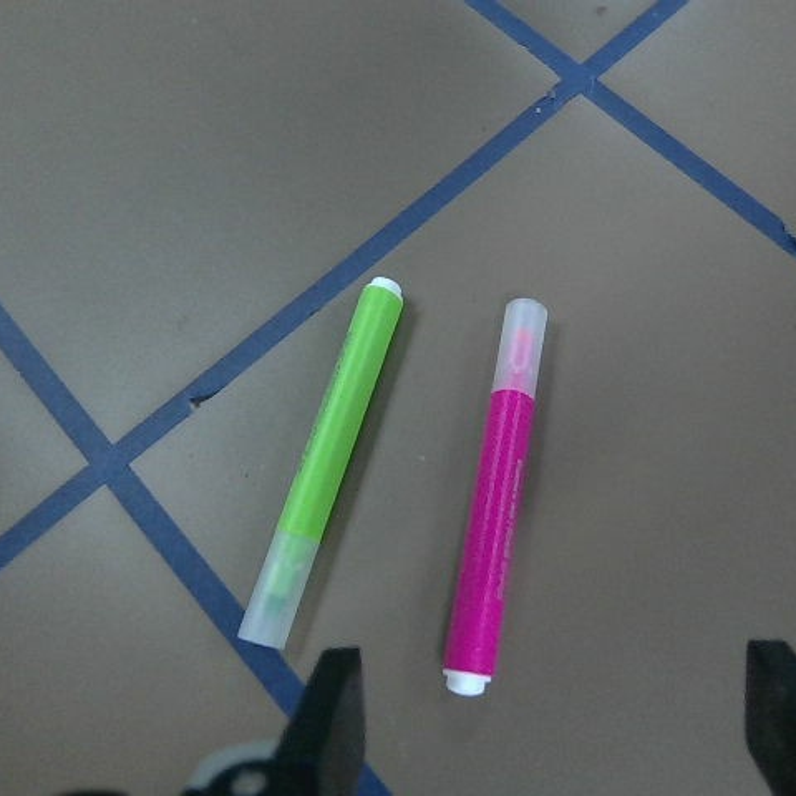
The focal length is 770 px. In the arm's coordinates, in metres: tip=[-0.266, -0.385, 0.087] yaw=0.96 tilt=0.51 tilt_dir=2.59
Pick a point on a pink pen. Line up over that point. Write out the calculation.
Pink pen: pixel (470, 655)
Where the gripper would land: (545, 692)
Gap right in the image ~ -0.023 m
Gap up in the image ~ 0.010 m
Image right, in the arm's axes = (cos(yaw), sin(yaw)) = (cos(0.96), sin(0.96)) = (0.574, 0.819)
Image up, in the arm's axes = (-sin(yaw), cos(yaw)) = (-0.819, 0.574)
Move = gap right * image right + gap up * image up = -0.023 * (0.574, 0.819) + 0.010 * (-0.819, 0.574) = (-0.021, -0.013) m
New position = tip + move = (-0.266, -0.385) + (-0.021, -0.013) = (-0.287, -0.398) m
Distance to move = sqrt((-0.021)**2 + (-0.013)**2) = 0.025 m
Lined up before the move (within 0.02 m)? 0.025 >= 0.02, so no
